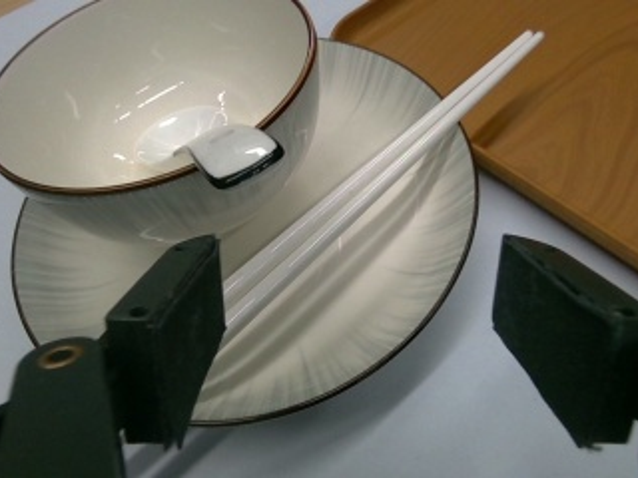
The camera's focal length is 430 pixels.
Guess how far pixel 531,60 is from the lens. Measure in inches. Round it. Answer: Approximately 9 in.
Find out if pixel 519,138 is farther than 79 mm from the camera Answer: Yes.
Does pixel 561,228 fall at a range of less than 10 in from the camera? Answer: Yes.
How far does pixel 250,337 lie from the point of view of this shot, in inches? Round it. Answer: Approximately 6 in.
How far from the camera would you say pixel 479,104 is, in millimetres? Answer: Approximately 211 mm.
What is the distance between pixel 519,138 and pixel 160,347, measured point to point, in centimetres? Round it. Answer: Approximately 19 cm.
